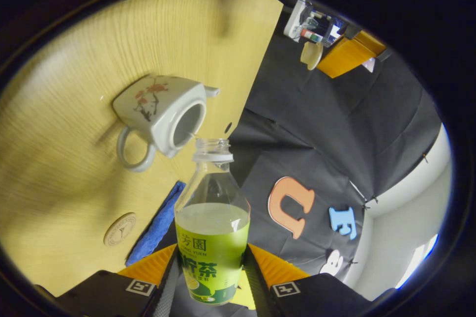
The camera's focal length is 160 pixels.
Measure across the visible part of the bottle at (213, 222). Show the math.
Actual size ≈ 5.4 cm
Endpoints: (175, 222), (249, 222)
Size in the image = 249 − 175 = 74 px
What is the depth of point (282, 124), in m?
0.896
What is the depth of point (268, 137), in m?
0.914
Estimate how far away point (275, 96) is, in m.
0.711
